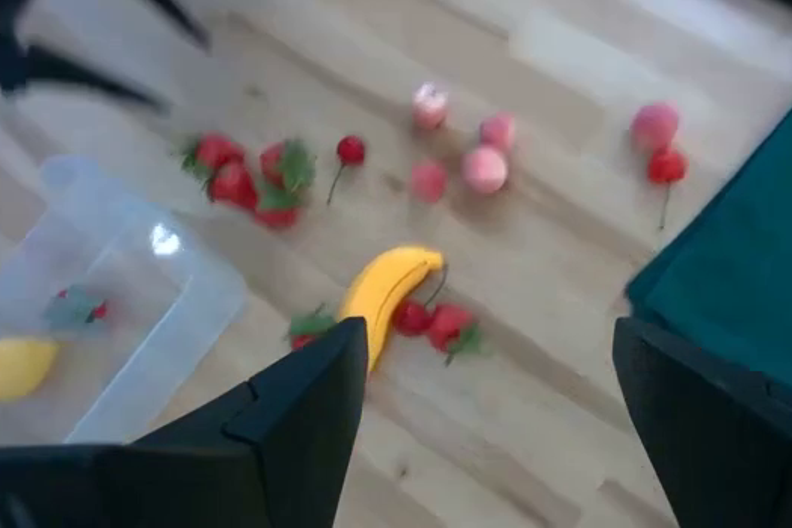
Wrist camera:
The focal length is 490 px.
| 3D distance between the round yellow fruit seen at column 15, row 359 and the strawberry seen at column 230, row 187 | 19 cm |
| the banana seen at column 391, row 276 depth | 33 cm |
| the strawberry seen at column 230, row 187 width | 3 cm |
